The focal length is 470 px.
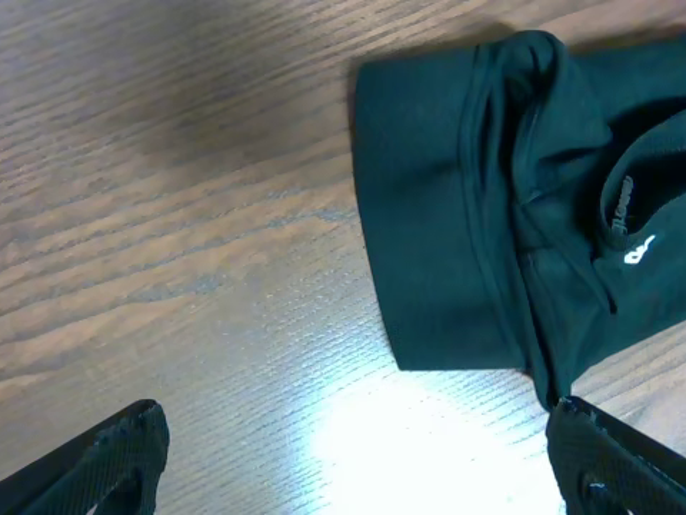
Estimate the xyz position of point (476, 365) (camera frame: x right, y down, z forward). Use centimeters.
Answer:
(7.4, 6.0, 25.4)

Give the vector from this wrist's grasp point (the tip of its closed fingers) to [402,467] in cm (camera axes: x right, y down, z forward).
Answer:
(3.1, 8.5, 16.5)

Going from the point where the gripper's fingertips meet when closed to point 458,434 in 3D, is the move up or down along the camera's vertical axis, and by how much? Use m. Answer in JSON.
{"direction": "down", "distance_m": 0.067}

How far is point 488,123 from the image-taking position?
0.257 metres

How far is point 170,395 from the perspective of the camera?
0.827ft

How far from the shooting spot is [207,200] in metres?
0.255

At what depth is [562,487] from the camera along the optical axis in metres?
0.090

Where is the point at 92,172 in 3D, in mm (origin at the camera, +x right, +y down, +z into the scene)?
(-133, -45, 251)

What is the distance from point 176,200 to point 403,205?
12.4 centimetres

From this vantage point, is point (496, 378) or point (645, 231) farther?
point (496, 378)

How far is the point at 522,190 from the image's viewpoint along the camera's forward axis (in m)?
0.248

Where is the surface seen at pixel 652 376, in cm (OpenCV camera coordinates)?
(18.8, 7.2, 27.3)

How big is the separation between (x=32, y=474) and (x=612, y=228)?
251 millimetres

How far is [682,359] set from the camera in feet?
0.900

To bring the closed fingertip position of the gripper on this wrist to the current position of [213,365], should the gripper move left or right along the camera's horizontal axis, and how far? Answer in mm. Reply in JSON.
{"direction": "left", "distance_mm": 72}

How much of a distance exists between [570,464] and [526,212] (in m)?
0.185

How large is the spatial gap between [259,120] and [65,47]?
4.29 inches

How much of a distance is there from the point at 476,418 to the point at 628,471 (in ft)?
0.681

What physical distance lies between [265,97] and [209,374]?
0.154 m

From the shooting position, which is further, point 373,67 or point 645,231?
point 373,67

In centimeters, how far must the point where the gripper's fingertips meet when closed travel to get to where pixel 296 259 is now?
16.8

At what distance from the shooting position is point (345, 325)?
259 millimetres

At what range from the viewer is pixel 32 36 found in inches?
9.84

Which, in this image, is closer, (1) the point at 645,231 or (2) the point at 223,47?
(1) the point at 645,231

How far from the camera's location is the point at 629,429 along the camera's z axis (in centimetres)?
7.4
